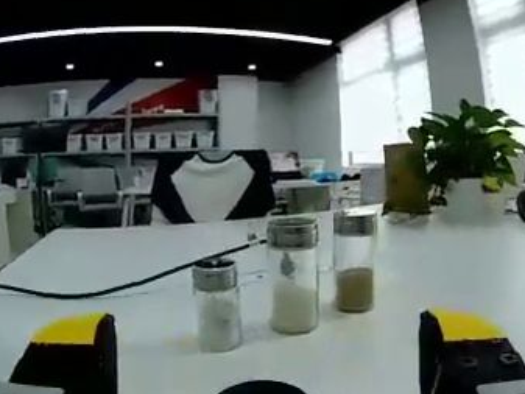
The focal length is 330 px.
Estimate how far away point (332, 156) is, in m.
4.74
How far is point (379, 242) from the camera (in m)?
0.73
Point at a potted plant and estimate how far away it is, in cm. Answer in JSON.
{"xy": [466, 151], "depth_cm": 83.8}
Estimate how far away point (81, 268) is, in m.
0.53
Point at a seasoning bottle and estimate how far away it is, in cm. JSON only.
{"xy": [293, 237], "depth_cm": 32.3}
